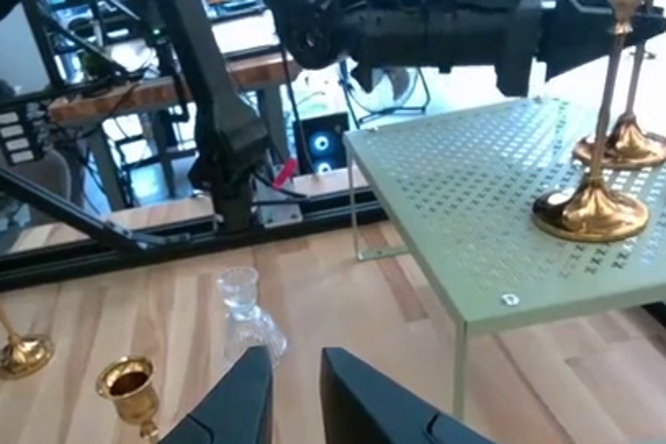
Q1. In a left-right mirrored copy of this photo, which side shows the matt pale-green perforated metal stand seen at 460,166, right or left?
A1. left

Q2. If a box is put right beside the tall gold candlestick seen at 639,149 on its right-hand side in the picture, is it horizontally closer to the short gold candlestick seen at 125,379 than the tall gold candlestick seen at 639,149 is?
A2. no

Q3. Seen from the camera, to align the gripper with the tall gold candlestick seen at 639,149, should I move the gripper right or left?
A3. right

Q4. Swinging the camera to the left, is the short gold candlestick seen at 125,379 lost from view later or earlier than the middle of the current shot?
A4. later

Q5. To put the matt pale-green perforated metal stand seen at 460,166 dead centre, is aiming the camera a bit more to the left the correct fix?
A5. no

